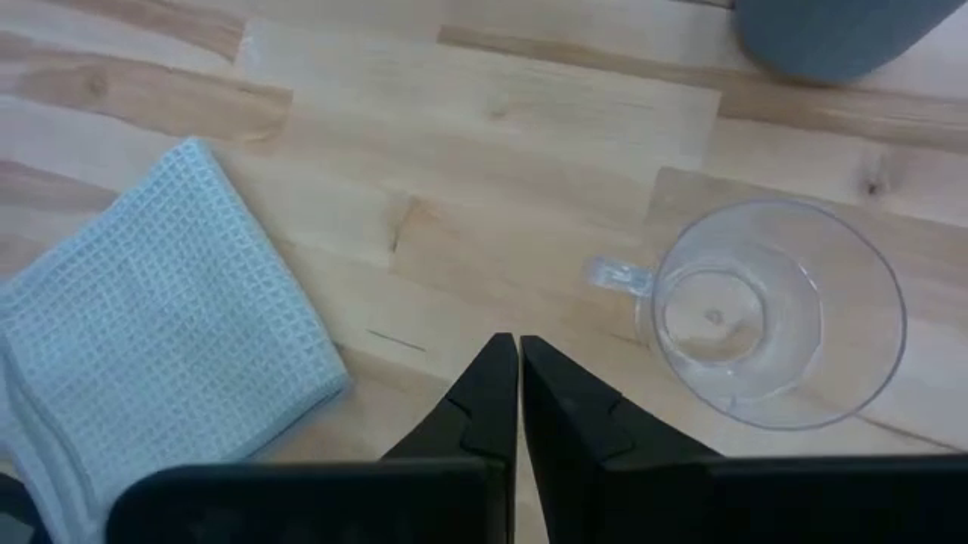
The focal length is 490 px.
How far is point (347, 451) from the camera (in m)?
0.26
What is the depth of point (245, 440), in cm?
25.8
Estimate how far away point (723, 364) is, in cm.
22.6
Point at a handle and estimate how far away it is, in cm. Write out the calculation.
Position in the image: (613, 274)
Opposite edges: (586, 268), (652, 283)
Size in the image = √((652 - 586)² + (283 - 268)²) = 68 px
Real size ≈ 3.2 cm
Distance from the camera = focal length · real size / size in the image = 490 · 3.2 / 68 = 23.1 cm
